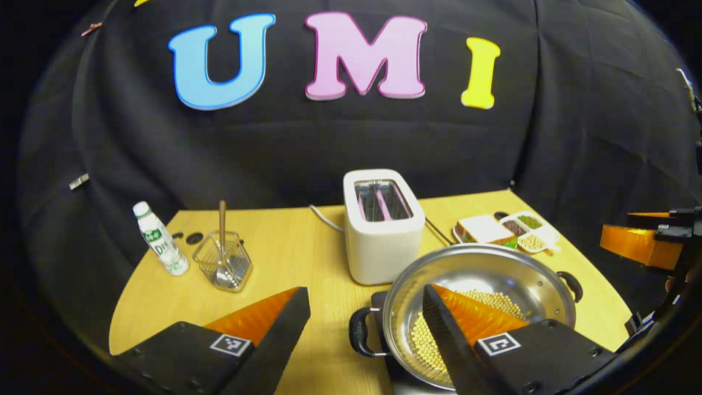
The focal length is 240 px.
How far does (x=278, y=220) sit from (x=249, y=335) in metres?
0.466

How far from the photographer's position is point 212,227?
49.8 cm

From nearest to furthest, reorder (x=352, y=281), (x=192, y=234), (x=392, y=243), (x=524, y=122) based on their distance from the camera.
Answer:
(x=392, y=243), (x=352, y=281), (x=192, y=234), (x=524, y=122)

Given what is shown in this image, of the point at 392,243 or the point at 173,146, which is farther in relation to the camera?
the point at 173,146

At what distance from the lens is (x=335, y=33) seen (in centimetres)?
40.9

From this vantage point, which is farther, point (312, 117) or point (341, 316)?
point (312, 117)

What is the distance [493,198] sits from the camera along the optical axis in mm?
573

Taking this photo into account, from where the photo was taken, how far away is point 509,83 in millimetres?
509

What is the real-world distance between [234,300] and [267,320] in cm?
28.7

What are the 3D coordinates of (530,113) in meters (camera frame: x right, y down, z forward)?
(0.600, -0.309, 0.568)

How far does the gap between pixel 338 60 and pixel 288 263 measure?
502 mm

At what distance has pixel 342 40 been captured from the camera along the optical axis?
0.422 m

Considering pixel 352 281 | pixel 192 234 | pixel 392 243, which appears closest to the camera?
pixel 392 243

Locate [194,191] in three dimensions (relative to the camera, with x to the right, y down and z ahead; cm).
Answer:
(-46.6, -1.1, 58.6)

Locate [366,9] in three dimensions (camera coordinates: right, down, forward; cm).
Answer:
(2.6, -49.4, 37.7)

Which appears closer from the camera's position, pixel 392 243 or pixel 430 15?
pixel 392 243

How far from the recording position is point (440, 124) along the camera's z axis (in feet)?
1.877

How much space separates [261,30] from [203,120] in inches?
11.46

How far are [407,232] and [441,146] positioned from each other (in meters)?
0.439

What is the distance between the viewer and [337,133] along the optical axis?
563 millimetres

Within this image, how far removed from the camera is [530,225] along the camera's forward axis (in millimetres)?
407

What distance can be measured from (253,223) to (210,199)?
21.2 centimetres

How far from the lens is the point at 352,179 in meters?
0.371
